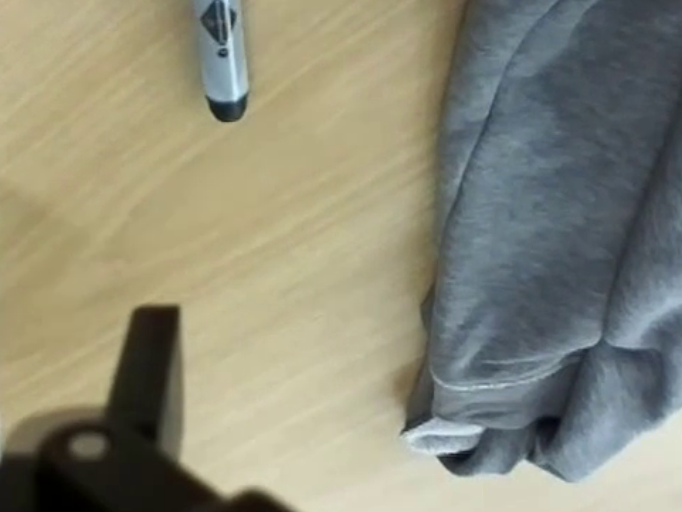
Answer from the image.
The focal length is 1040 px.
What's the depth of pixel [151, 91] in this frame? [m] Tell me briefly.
From the lens, pixel [151, 91] is about 0.375 m away.

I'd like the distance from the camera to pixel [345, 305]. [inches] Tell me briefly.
Along the camera's viewing axis, pixel [345, 305] is 19.7 in out.

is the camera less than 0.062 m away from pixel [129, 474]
Nope.

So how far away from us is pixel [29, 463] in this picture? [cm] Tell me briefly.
In camera coordinates, pixel [29, 463] has a depth of 11.9 cm.

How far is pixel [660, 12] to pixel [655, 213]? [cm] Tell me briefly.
The Euclidean distance from pixel [660, 12] to pixel [655, 213] measures 7.7 cm.

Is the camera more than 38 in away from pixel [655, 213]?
Nope.

